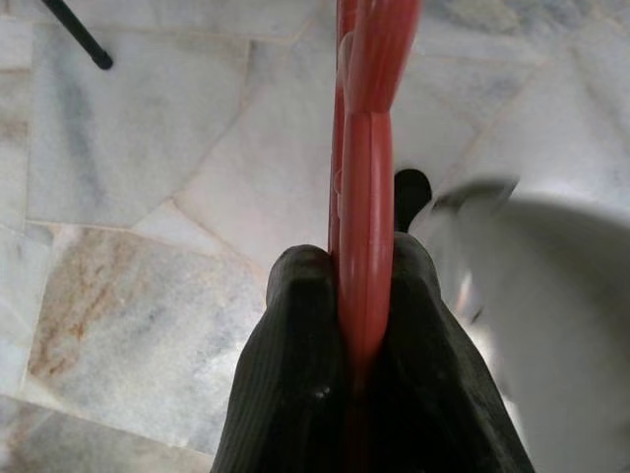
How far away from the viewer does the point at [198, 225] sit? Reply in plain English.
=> Close to 63.6 cm.
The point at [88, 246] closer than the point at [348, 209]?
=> No.
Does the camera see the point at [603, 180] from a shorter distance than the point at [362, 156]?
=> No.
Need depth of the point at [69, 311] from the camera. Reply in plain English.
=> That's 65.5 cm.
